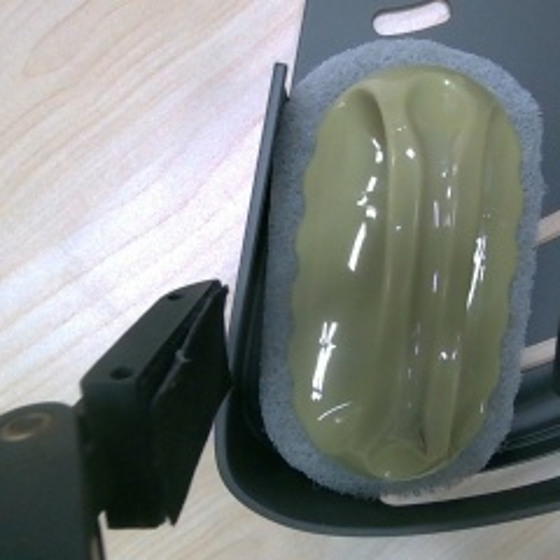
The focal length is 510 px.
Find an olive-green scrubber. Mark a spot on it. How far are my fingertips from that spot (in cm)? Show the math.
Where the fingertips would meet: pixel (386, 313), depth ≈ 11.4 cm
Olive-green scrubber: pixel (407, 274), depth ≈ 13.2 cm
Forward = object depth − fingertip depth = 13.2 − 11.4 = 1.8 cm
Right of the fingertips ≈ 0.7 cm
Down from the fingertips ≈ -0.9 cm
Straight-line distance = √(forward² + right² + down²) = √(1.8² + 0.7² + (-0.9)²) = 2.1 cm
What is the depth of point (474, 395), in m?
0.14
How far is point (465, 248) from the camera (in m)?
0.14
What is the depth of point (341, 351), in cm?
14.0
